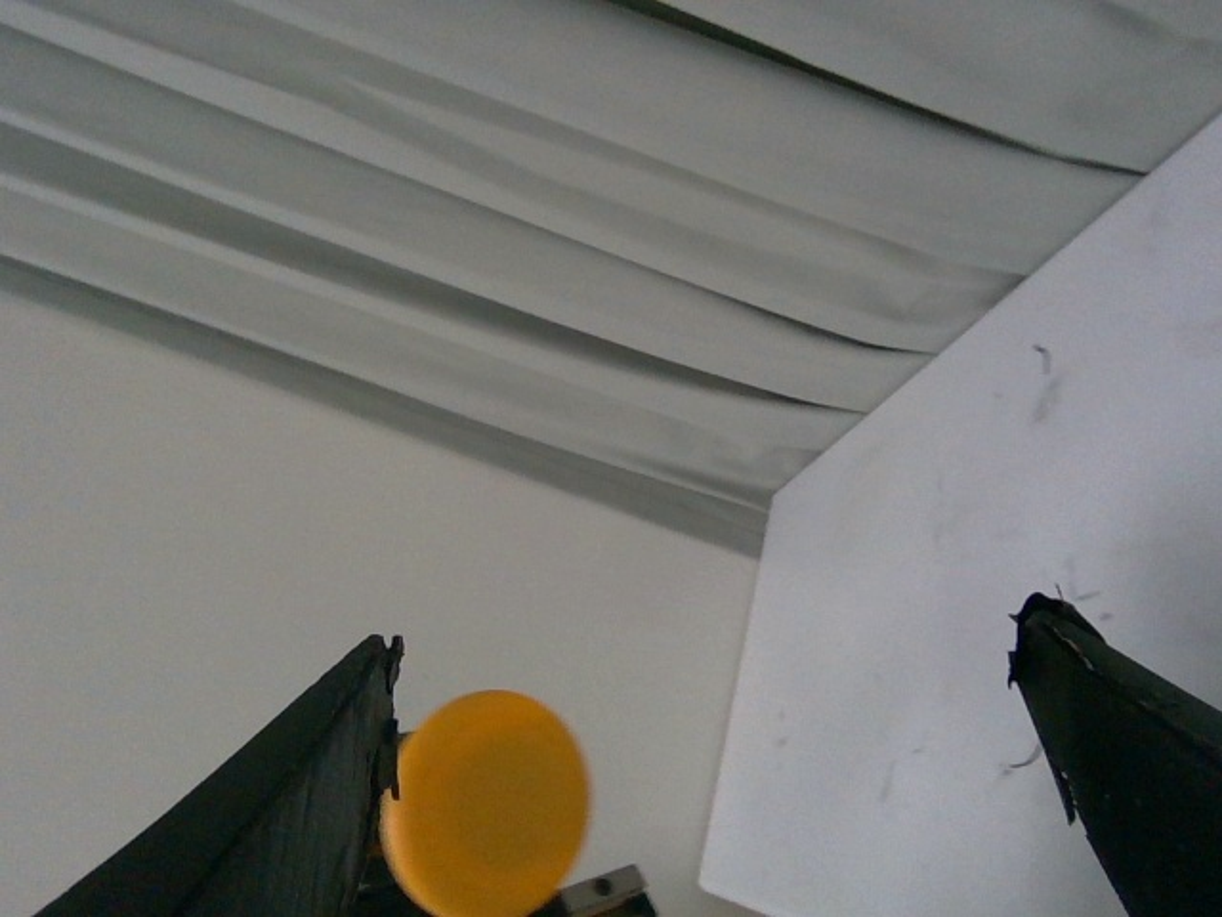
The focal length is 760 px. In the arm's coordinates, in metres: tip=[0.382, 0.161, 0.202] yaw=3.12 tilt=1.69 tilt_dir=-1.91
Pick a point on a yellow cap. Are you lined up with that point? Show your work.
Yellow cap: at (487, 805)
Going straight down, the gripper lands: right of the image
Offset right in the image ≈ -0.045 m
Offset up in the image ≈ 0.017 m
Image right, in the arm's axes = (cos(yaw), sin(yaw)) = (cos(3.12), sin(3.12)) = (-1.000, 0.022)
Image up, in the arm's axes = (-sin(yaw), cos(yaw)) = (-0.022, -1.000)
Move = offset right × image right + offset up × image up = -0.045 × (-1.000, 0.022) + 0.017 × (-0.022, -1.000) = (0.045, -0.018) m
New position = tip + move = (0.382, 0.161) + (0.045, -0.018) = (0.427, 0.143) m
Distance to move = √(0.045² + (-0.018)²) = 0.048 m
Lined up (within 0.02 m)? 0.048 ≥ 0.02, so no
